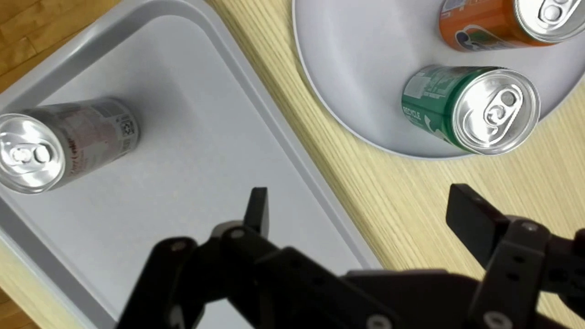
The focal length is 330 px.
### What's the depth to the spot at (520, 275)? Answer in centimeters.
Roughly 8.1 centimeters.

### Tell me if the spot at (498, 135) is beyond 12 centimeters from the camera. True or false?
True.

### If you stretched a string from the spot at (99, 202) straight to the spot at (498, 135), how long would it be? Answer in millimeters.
Roughly 354 millimeters.

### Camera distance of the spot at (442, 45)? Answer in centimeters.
Roughly 29.5 centimeters.

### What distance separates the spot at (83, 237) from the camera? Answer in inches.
Roughly 13.6 inches.

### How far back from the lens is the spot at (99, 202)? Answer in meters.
Roughly 0.336 meters.

